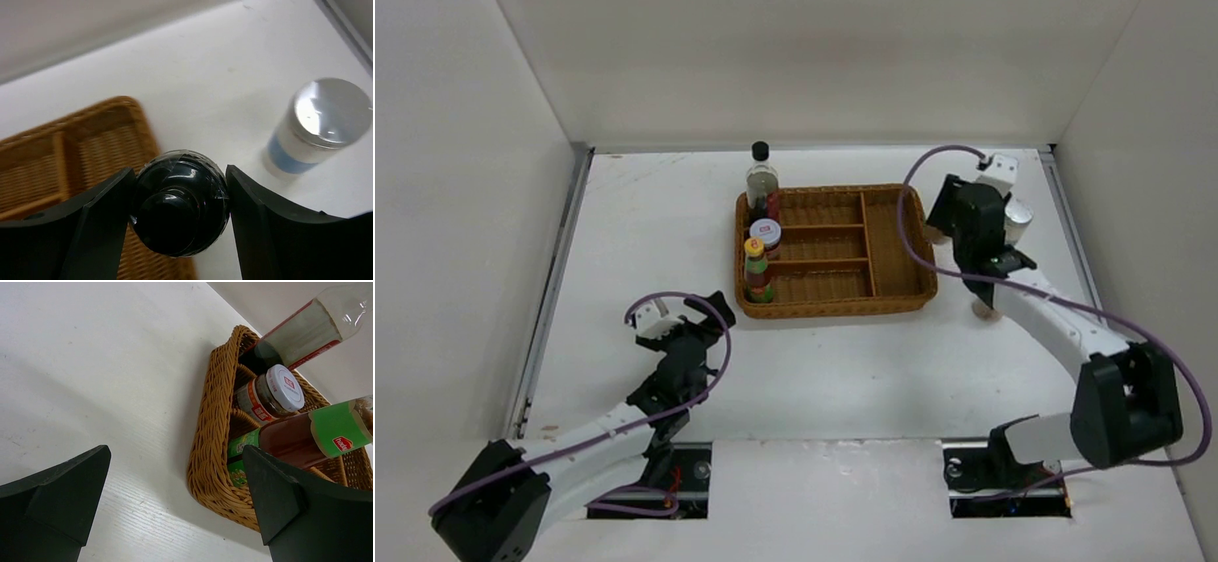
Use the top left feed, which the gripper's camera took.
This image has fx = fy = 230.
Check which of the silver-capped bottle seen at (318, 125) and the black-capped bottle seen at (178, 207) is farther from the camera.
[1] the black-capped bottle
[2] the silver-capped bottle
2
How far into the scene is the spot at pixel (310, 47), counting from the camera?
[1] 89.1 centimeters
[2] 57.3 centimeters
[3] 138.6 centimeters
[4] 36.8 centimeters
4
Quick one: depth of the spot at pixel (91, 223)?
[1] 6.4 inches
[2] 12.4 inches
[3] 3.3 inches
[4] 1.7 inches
3
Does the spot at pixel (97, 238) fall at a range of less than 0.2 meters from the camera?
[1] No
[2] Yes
2
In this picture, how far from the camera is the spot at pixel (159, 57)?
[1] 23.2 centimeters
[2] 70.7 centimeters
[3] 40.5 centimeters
3
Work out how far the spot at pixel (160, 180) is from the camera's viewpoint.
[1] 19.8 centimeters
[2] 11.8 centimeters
2
